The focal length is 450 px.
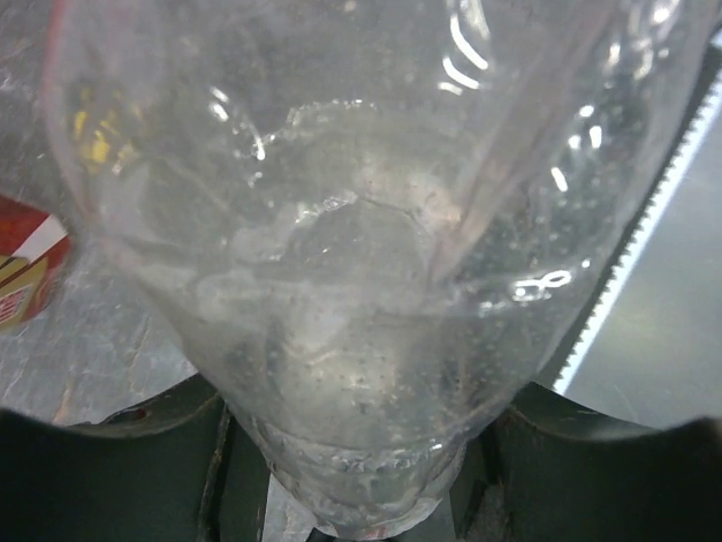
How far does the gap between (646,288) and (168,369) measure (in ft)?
1.169

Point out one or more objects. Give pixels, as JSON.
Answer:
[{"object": "clear bottle", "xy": [359, 281]}]

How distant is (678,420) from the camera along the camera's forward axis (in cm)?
37.6

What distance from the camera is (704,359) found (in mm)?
375

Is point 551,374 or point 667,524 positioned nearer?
point 667,524

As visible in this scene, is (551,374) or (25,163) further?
(551,374)

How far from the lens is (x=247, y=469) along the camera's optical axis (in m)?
0.100

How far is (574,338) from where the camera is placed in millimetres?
343

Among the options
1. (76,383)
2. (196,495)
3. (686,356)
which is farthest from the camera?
(686,356)

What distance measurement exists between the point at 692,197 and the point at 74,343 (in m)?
0.452

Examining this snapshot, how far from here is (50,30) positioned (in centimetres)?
24.1

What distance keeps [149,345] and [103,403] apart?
0.145 ft

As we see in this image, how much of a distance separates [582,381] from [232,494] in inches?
13.01

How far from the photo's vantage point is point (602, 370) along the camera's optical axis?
1.158 ft

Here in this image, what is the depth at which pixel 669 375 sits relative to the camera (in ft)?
1.211

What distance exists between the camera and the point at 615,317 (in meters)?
0.349

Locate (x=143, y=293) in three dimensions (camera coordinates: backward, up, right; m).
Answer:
(-0.264, -0.013, -0.127)

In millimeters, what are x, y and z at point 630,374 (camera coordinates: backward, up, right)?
(-359, -83, 218)
